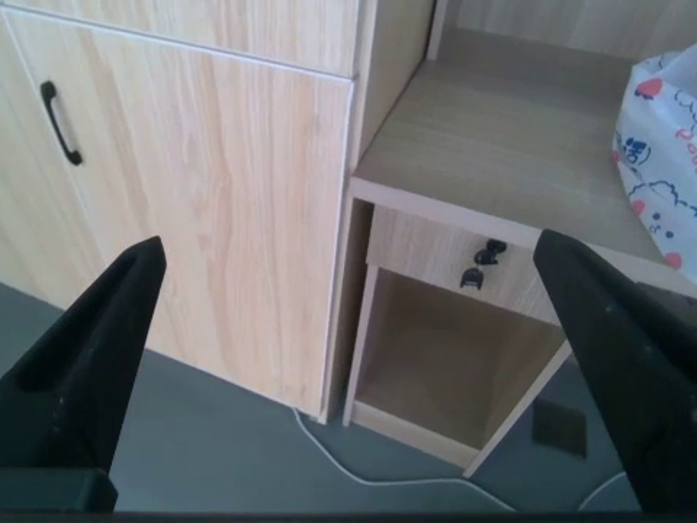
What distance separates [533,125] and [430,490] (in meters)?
0.700

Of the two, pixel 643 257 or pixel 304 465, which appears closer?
pixel 643 257

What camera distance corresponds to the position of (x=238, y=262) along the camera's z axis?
2.243 feet

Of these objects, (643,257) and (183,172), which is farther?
(183,172)

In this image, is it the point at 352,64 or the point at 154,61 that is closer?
the point at 352,64

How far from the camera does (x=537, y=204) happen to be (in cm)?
51.8

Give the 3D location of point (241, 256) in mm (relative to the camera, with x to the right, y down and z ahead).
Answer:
(-152, -6, 673)

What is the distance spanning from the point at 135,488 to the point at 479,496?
0.668m

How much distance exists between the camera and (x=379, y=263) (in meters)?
0.613

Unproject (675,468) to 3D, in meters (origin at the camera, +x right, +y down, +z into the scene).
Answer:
(0.054, 0.034, 0.084)

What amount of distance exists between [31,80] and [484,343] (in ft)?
2.996

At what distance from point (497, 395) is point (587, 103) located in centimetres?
51.8

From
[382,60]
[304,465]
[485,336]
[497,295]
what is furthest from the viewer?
[485,336]

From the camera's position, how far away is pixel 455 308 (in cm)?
107.8

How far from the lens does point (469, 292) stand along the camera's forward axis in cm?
59.3

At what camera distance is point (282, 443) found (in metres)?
0.966

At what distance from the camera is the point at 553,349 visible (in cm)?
64.9

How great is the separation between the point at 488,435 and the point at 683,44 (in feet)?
2.172

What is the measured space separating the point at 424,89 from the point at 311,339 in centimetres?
40.0

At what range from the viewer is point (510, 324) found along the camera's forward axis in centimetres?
101.6

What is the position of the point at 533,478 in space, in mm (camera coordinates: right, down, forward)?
(362, 428, 969)

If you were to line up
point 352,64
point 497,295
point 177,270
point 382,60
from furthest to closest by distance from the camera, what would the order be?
point 177,270 > point 497,295 > point 382,60 > point 352,64

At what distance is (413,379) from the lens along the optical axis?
0.967 meters
